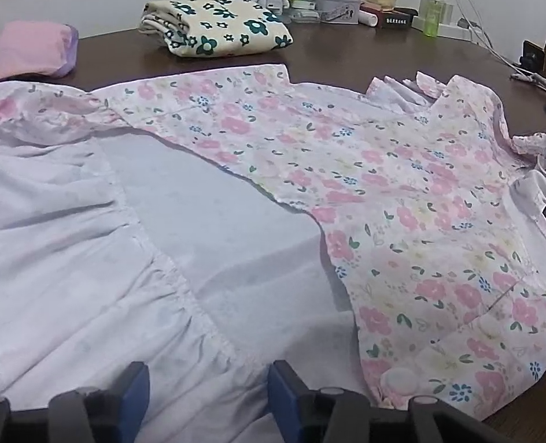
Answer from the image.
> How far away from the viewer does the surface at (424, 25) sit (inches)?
~35 inches
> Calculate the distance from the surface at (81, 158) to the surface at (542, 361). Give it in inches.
~12 inches
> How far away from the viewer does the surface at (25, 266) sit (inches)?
~7 inches
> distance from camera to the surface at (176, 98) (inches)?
~14 inches
